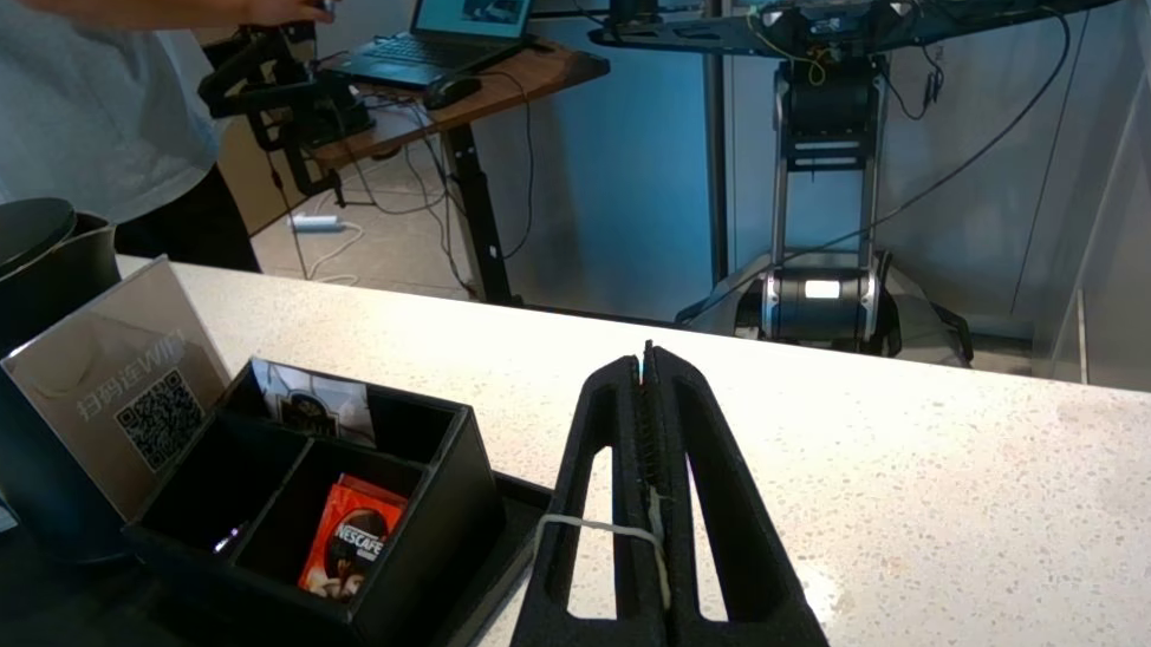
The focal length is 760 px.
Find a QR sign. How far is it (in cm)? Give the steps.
Position in the image: (160, 420)
Edge pixels: (133, 444), (193, 396)
Apparent size = √((193 - 133)² + (444 - 396)²) = 77 px
Physical size ≈ 4.3 cm
Depth = focal length · physical size / apparent size = 760 · 4.3 / 77 = 42.4 cm
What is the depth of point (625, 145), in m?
1.592
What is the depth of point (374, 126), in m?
1.176
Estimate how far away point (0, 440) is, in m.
0.410
